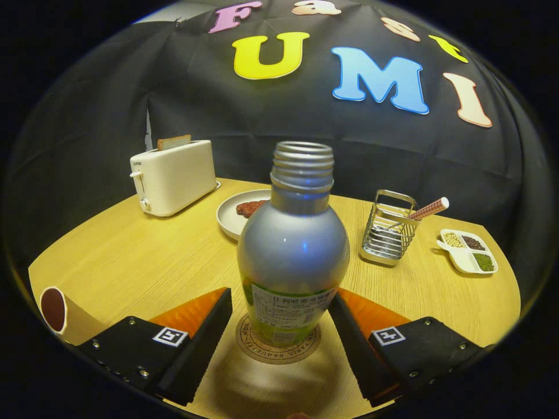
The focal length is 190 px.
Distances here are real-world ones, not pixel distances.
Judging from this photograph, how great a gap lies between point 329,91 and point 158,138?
909mm

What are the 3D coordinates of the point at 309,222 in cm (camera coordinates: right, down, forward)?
(1.2, 0.6, 7.8)

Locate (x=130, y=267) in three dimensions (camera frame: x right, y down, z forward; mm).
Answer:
(-252, 108, 234)

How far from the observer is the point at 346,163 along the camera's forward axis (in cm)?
54.6

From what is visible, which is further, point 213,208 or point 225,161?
point 225,161

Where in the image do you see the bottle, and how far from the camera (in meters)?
(292, 256), 0.074 meters

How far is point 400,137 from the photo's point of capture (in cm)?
43.9

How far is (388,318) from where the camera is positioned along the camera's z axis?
7.9 cm

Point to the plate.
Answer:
[232,215]

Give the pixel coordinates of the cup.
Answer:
(55, 309)

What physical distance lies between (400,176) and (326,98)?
356 millimetres

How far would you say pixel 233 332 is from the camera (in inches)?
5.94

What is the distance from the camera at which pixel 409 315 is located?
0.505 ft

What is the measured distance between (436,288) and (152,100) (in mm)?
1404

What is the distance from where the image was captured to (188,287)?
0.209 m

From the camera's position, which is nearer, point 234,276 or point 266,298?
point 266,298

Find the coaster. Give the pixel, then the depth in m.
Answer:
(278, 351), 0.121 m

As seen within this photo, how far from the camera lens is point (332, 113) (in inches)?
19.64

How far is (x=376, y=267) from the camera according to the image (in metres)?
0.239

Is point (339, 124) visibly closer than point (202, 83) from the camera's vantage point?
Yes

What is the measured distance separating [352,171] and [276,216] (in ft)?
1.765
